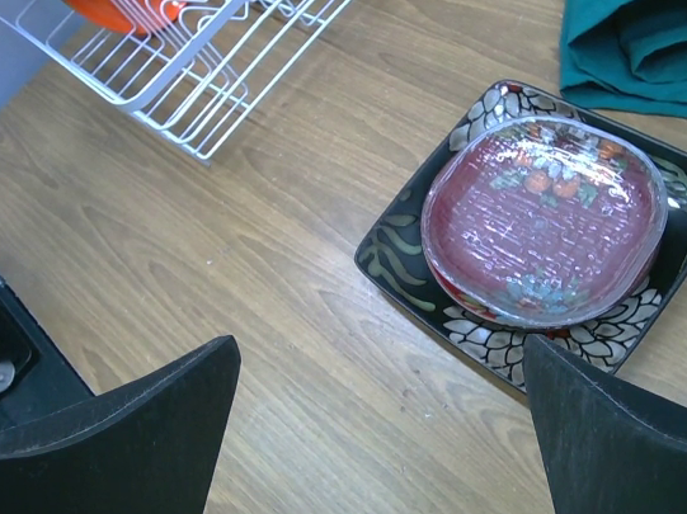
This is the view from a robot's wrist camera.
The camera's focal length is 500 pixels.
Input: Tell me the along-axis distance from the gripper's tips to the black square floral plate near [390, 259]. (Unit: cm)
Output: about 16.5 cm
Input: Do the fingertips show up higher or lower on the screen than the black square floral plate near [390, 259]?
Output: lower
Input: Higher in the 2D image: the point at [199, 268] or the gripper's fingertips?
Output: the point at [199, 268]
